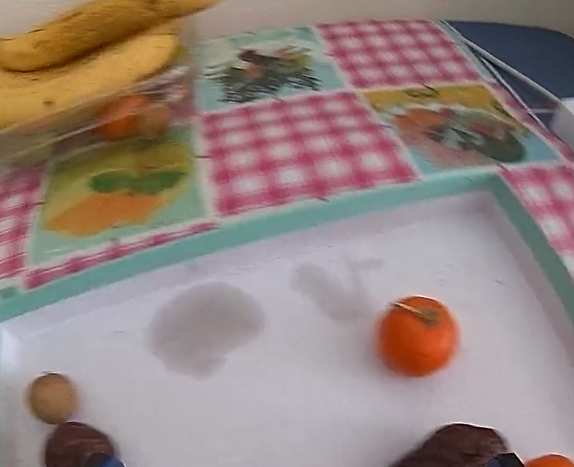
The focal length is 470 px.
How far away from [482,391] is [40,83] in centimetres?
32.5

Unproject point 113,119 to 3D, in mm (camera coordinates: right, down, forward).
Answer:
(-112, -79, 289)

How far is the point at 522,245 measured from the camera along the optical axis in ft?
0.763

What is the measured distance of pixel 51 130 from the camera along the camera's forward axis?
0.937 feet

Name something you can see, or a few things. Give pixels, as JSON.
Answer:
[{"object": "clear dish", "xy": [36, 137]}]

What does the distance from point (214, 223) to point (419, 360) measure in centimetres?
13.6

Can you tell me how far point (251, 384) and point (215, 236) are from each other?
0.073 m

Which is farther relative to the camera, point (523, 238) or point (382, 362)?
point (523, 238)

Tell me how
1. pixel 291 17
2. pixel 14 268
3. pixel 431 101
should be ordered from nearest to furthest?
pixel 14 268 → pixel 431 101 → pixel 291 17

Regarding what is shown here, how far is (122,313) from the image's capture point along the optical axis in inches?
9.09

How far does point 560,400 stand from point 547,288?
0.059 m

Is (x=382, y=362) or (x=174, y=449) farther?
(x=382, y=362)

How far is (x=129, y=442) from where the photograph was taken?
0.187 m

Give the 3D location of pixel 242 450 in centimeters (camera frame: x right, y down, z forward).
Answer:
(-2.0, 9.2, 18.4)

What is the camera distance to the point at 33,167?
324mm

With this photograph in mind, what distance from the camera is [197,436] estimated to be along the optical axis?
189 mm

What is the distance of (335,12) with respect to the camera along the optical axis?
1.444ft

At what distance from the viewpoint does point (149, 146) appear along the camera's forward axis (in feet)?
1.056
